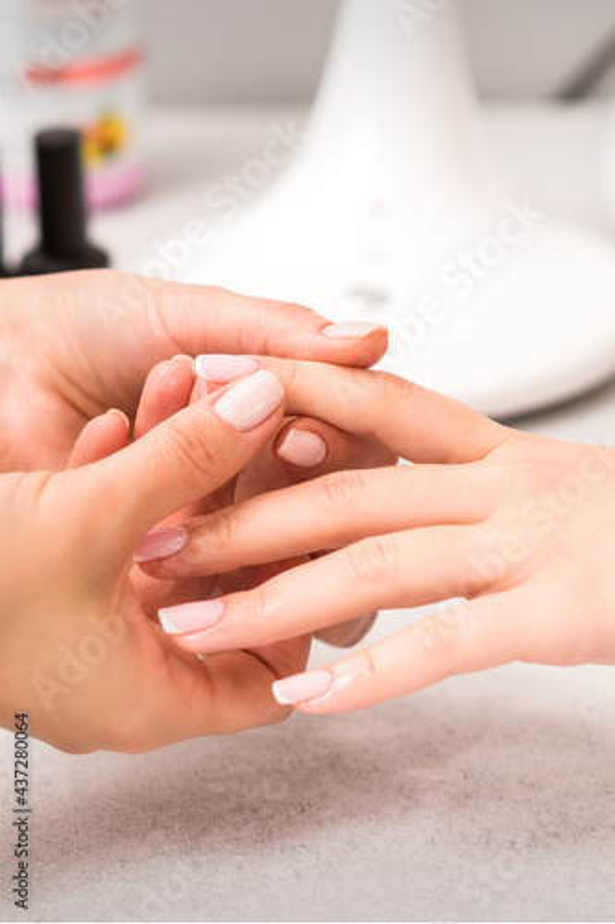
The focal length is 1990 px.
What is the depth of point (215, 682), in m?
0.418
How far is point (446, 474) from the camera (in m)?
0.432
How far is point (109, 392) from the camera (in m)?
0.475
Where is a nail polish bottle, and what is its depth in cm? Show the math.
Position in the image: (61, 209)
Edge pixels: (58, 130), (63, 270)
Span in pixels = sqrt((63 - 58)^2 + (270 - 130)^2) = 140 px
Physical span ≈ 4.3 cm
Distance from the camera = focal length * physical span / span in pixels = 1990 * 4.3 / 140 = 61.1 cm
